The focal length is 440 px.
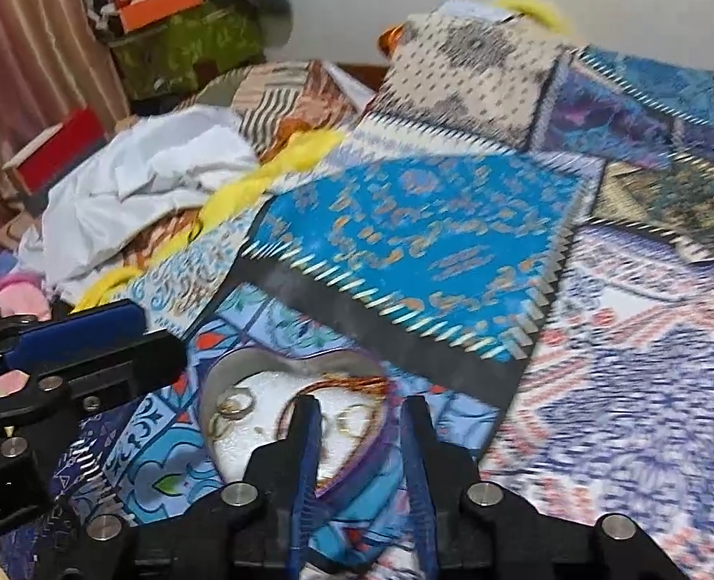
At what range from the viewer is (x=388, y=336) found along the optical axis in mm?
269

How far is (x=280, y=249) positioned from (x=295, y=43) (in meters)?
1.597

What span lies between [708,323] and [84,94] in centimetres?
190.1

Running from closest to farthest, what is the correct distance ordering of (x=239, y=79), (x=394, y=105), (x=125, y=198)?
(x=394, y=105)
(x=125, y=198)
(x=239, y=79)

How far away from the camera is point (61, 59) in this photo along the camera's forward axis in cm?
124.2

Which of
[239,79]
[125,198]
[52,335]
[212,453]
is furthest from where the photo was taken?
[239,79]

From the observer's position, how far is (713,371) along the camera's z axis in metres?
0.169

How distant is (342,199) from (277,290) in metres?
0.090

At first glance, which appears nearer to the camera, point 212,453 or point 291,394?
point 212,453

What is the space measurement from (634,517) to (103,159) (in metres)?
0.914

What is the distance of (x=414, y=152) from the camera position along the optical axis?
1.744 feet

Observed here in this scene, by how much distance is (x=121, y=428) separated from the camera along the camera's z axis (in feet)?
0.813

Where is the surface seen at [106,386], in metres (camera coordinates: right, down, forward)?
(-0.072, 0.027, 0.110)

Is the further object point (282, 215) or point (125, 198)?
point (125, 198)

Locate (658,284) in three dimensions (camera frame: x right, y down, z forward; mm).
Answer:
(208, -5, 254)

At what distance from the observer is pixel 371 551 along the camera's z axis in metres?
0.176

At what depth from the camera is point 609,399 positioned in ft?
0.619

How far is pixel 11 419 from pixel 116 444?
0.186m

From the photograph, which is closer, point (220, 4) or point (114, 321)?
point (114, 321)

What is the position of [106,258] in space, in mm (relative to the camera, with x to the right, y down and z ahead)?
(-390, -51, 612)

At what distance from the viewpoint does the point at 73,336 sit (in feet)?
0.433

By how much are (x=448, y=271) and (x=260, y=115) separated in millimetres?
776

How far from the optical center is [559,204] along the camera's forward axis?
35.1cm
